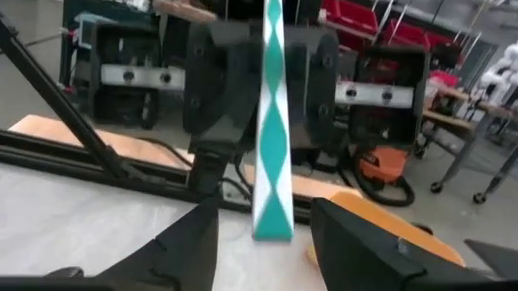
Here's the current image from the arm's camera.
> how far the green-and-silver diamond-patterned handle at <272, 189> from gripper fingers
2.7cm
